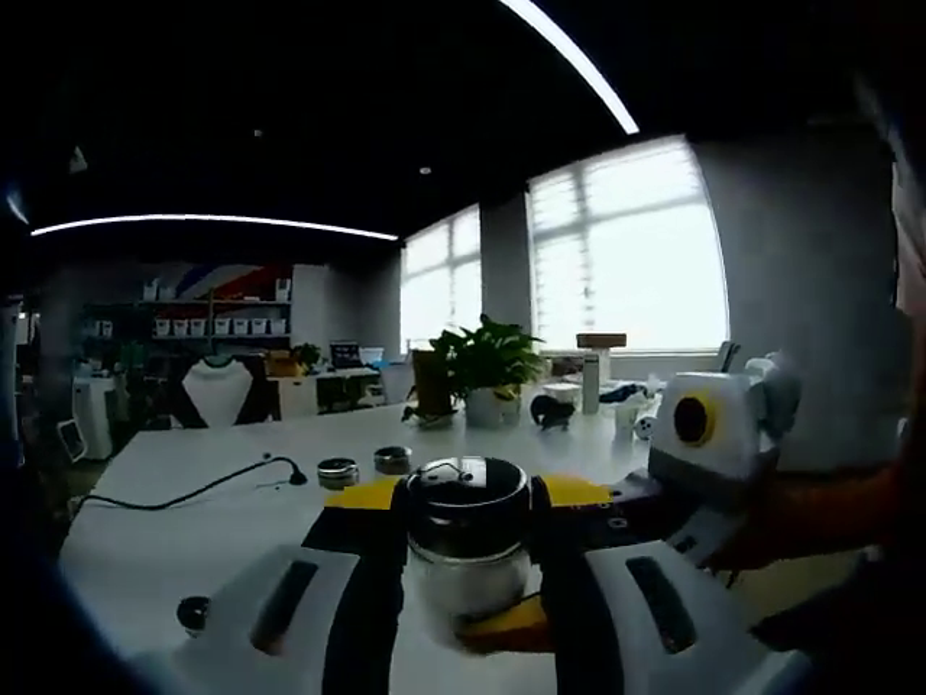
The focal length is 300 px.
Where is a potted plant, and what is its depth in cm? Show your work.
Pixel: (489, 361)
Opposite edges: (479, 327), (516, 419)
Apparent size = √((516 − 479)² + (419 − 327)²) = 99 px
Real size ≈ 33.1 cm
Depth = focal length × real size ÷ apparent size = 300 × 33.1 ÷ 99 = 100.3 cm
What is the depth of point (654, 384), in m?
1.203
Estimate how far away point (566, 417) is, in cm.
87.8
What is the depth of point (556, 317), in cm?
261.8
